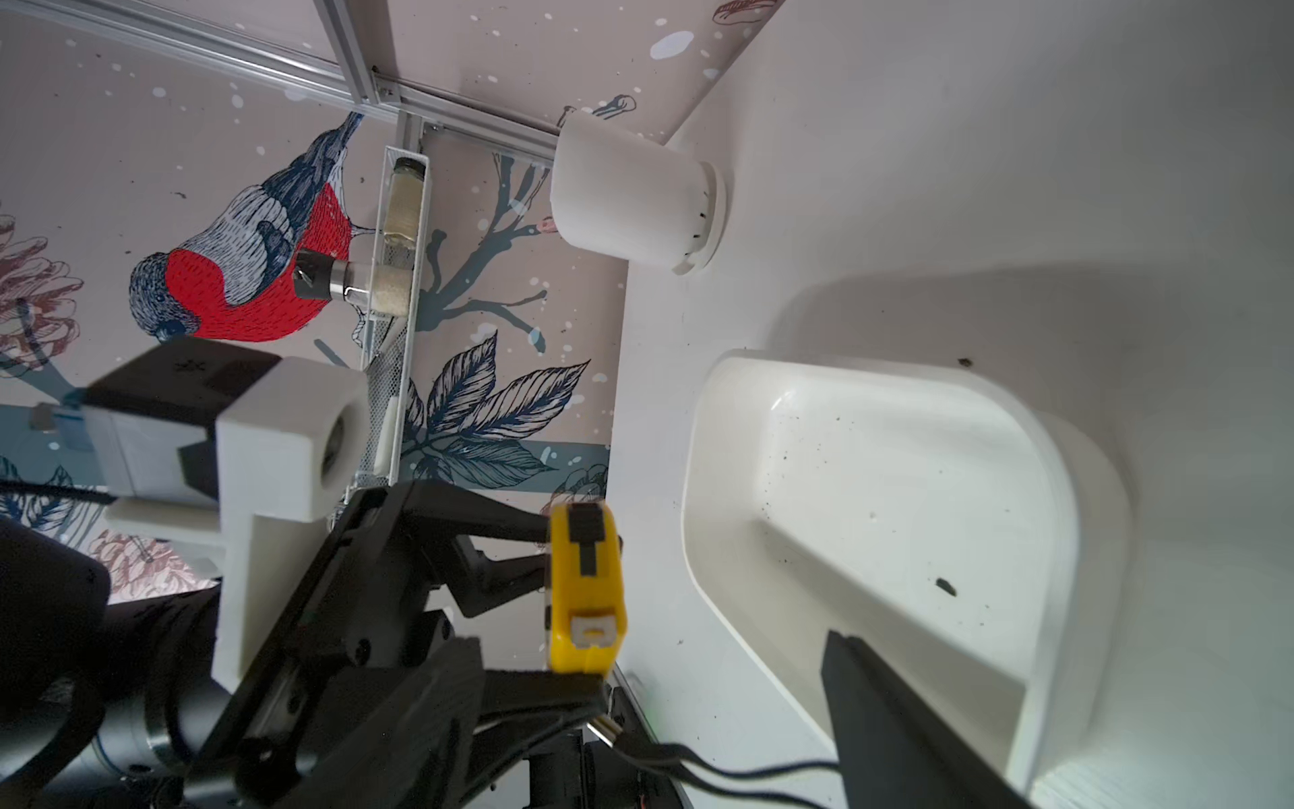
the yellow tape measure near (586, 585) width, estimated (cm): 2.2
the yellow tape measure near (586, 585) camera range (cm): 13.7
